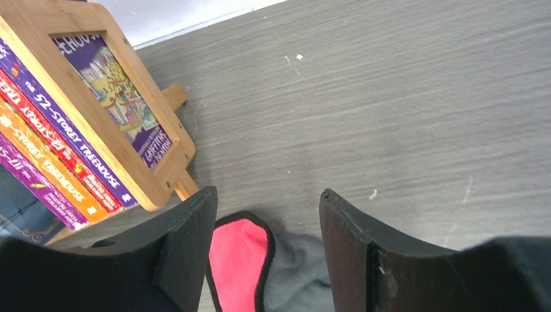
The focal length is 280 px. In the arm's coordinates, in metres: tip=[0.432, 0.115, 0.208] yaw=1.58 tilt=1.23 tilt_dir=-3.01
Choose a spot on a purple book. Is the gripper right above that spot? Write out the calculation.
Purple book: at (14, 162)
Where the gripper would land: (322, 227)
Gap right in the image ~ -0.243 m
Gap up in the image ~ 0.047 m
Image right, in the arm's axes = (cos(yaw), sin(yaw)) = (cos(1.58), sin(1.58)) = (-0.009, 1.000)
Image up, in the arm's axes = (-sin(yaw), cos(yaw)) = (-1.000, -0.009)
Move = gap right * image right + gap up * image up = -0.243 * (-0.009, 1.000) + 0.047 * (-1.000, -0.009) = (-0.045, -0.243) m
Target = tip + move = (0.432, 0.115) + (-0.045, -0.243) = (0.387, -0.128) m
Length of the move = sqrt((-0.045)**2 + (-0.243)**2) = 0.247 m
Lined up (within 0.02 m)? 0.247 >= 0.02, so no
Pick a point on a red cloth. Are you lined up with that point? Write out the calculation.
Red cloth: at (238, 253)
Where the gripper would land: (322, 227)
Gap right in the image ~ -0.101 m
Gap up in the image ~ -0.028 m
Image right, in the arm's axes = (cos(yaw), sin(yaw)) = (cos(1.58), sin(1.58)) = (-0.009, 1.000)
Image up, in the arm's axes = (-sin(yaw), cos(yaw)) = (-1.000, -0.009)
Move = gap right * image right + gap up * image up = -0.101 * (-0.009, 1.000) + (-0.028) * (-1.000, -0.009) = (0.029, -0.101) m
Target = tip + move = (0.432, 0.115) + (0.029, -0.101) = (0.461, 0.014) m
Length of the move = sqrt(0.029**2 + (-0.101)**2) = 0.105 m
Lined up (within 0.02 m)? 0.105 >= 0.02, so no
